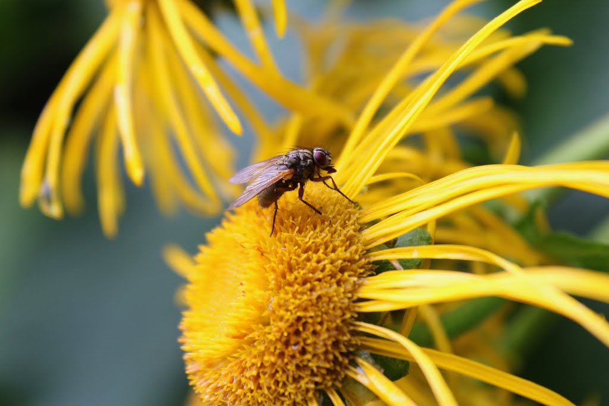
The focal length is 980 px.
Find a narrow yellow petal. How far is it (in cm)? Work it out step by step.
Position in the image: (62, 110)
Endpoints: (21, 204), (112, 12)
Size in the image = √((112 − 21)² + (204 − 12)²) = 212 px
Physical size ≈ 2.0 cm
Depth = focal length × physical size / size in the image = 980 × 2.0 / 212 = 9.2 cm
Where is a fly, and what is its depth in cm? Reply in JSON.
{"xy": [284, 177], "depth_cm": 7.6}
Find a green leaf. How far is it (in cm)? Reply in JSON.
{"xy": [402, 242], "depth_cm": 7.0}
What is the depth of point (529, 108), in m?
0.114
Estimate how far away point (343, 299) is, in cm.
6.8
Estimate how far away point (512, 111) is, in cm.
11.5
